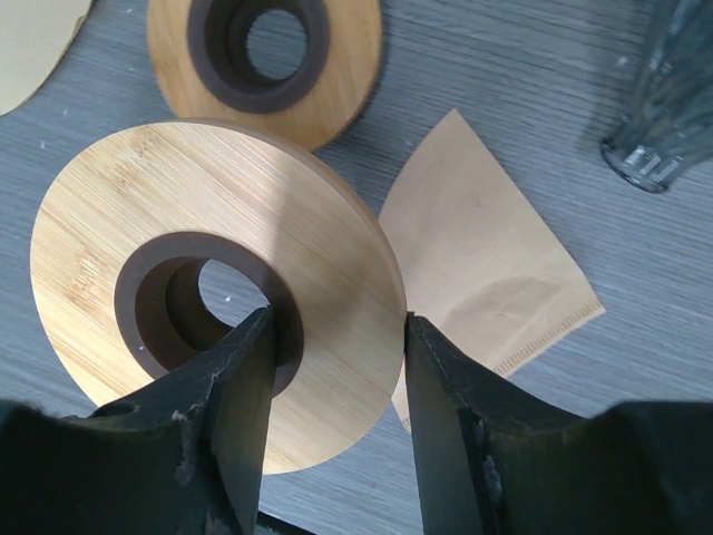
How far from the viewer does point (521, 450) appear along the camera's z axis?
0.165ft

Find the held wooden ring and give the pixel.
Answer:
(211,190)

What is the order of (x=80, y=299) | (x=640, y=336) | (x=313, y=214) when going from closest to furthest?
1. (x=313, y=214)
2. (x=80, y=299)
3. (x=640, y=336)

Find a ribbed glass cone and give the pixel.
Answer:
(710,79)

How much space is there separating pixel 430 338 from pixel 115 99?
209mm

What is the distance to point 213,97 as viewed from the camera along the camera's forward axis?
0.671 ft

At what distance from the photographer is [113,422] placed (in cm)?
6.4

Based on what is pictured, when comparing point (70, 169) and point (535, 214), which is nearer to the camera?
point (70, 169)

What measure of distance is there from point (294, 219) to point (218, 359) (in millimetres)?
43

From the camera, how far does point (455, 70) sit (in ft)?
0.681

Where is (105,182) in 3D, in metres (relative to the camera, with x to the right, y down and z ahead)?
(-0.070, -0.024, 0.132)

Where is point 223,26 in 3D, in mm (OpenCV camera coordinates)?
(-57, -103, 204)

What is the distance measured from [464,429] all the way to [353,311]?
0.065m

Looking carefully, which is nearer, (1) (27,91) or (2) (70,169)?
(2) (70,169)

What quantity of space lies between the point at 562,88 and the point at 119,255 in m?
0.183

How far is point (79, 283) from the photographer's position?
147 millimetres

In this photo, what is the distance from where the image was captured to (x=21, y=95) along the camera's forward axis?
24.5 cm

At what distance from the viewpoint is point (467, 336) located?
23.5cm

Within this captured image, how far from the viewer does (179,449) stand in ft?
0.203
